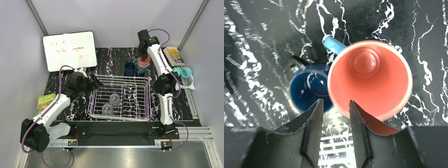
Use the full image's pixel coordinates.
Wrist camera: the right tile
Estimate how far from the lens the teal mug at pixel (308, 91) is.
a. 81.4 centimetres
b. 50.3 centimetres
c. 31.1 centimetres
d. 19.2 centimetres
c

Is it the surface at (358, 128) or the salmon-pink tumbler at pixel (369, 78) that's closer to the camera?
a. the surface at (358, 128)
b. the salmon-pink tumbler at pixel (369, 78)
a

For my depth test, please say which of the surface at (390, 15) and the surface at (233, 138) is the farther object.
a. the surface at (233, 138)
b. the surface at (390, 15)
b

Determine the distance from the teal mug at pixel (308, 91) to the salmon-pink tumbler at pixel (369, 78).
a. 22.5 centimetres
b. 14.0 centimetres
c. 8.7 centimetres
b

Verify: the surface at (250, 67) has smaller depth from the camera than the surface at (383, 101).
a. No
b. Yes
a

